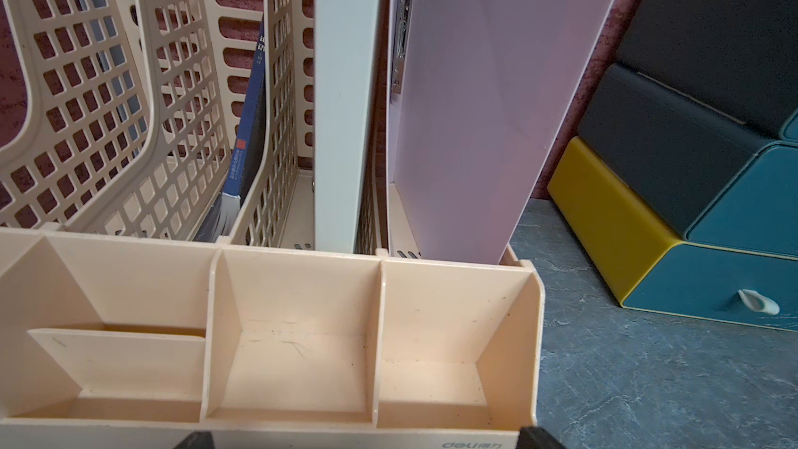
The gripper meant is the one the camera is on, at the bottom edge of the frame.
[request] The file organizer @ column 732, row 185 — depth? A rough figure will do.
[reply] 8 in
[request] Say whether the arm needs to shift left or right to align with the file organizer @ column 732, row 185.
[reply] right
